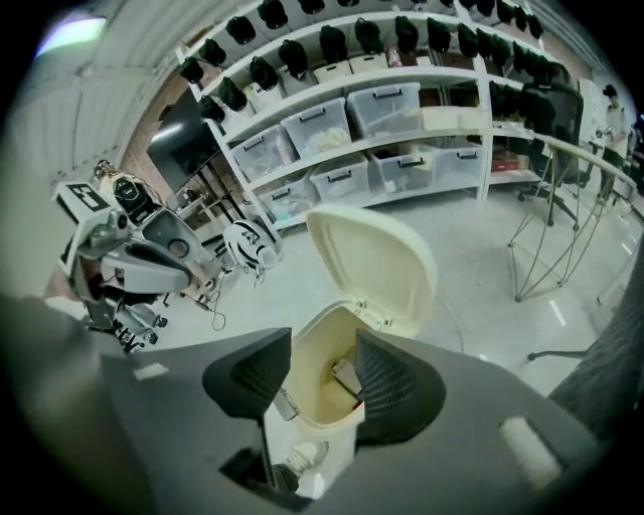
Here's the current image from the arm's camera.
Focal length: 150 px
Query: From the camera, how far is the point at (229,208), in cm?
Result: 196.1 cm.
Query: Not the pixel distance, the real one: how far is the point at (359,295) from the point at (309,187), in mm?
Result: 1082 mm.
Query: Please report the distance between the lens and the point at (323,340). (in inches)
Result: 14.3 in.
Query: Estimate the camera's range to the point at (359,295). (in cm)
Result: 31.1 cm.
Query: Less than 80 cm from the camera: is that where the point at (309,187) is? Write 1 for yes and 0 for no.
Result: 0
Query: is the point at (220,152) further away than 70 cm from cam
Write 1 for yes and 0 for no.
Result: 1
